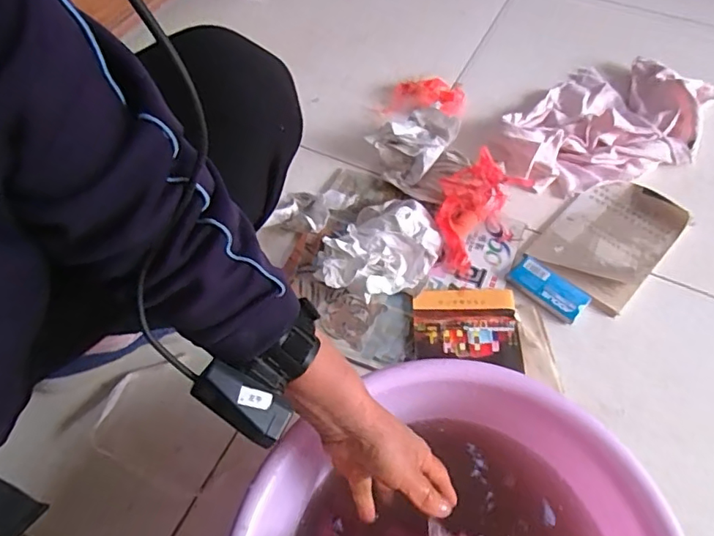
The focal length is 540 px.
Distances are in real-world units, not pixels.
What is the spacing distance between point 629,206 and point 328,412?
55.8 cm

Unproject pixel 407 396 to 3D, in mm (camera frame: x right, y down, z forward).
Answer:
(49, 124, 521)

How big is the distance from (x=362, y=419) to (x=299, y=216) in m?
0.380

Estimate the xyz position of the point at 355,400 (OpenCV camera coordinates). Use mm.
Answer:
(-1, 102, 419)

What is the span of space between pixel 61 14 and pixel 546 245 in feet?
2.028

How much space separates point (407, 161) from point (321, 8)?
1.940 feet

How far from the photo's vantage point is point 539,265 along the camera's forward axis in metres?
0.696

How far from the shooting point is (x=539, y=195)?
768mm

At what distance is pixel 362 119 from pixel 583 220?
380 mm

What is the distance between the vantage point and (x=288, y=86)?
43.2cm

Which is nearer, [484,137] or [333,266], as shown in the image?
[333,266]

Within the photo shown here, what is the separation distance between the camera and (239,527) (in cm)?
44.1

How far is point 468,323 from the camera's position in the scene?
0.660 m

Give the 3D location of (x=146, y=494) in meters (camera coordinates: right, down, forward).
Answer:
(-0.220, 0.238, 0.579)

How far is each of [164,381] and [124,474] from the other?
0.106 m

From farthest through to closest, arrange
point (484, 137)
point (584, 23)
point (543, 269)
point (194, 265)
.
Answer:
point (584, 23), point (484, 137), point (543, 269), point (194, 265)

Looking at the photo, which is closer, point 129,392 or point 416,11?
point 129,392

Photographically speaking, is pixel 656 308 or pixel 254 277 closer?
pixel 254 277

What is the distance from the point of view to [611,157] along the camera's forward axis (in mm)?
772

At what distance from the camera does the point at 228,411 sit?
0.382m

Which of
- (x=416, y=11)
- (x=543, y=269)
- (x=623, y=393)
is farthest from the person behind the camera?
(x=416, y=11)

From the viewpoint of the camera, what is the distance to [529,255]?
709mm

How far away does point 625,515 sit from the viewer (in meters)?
0.458
